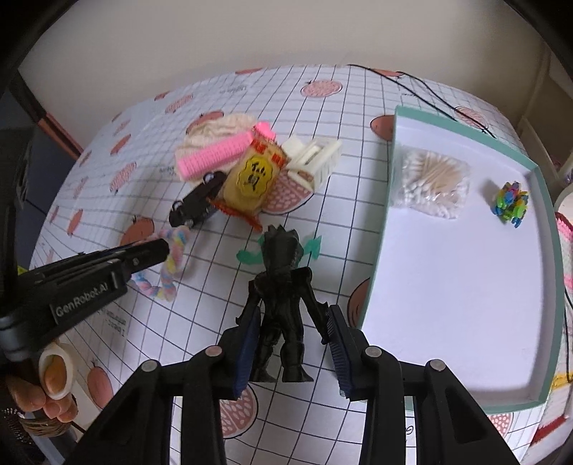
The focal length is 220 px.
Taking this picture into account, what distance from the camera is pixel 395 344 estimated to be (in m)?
0.141

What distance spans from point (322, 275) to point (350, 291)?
2.6cm

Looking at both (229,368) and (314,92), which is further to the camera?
(314,92)

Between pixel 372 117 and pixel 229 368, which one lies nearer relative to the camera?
pixel 229 368

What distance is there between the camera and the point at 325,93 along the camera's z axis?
0.272 meters

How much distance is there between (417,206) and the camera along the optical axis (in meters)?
0.163

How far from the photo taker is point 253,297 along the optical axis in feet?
0.391

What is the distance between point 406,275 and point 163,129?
46.1 centimetres

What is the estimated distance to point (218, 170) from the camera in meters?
0.208

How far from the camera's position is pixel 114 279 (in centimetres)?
8.4

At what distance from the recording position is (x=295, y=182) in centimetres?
21.3

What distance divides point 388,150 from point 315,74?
0.787 ft

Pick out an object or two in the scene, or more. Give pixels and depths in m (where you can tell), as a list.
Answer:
- black figurine [283,304]: 0.118 m
- pink roller [215,153]: 0.193 m
- yellow snack packet [253,178]: 0.182 m
- teal-rimmed tray [381,250]

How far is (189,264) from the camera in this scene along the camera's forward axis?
0.200 m

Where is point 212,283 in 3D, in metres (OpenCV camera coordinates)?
(-0.071, 0.028, 0.189)

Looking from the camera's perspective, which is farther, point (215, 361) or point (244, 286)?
point (244, 286)

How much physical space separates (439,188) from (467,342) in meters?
0.132

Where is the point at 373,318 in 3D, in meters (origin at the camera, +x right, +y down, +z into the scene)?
(0.062, 0.050, 0.152)
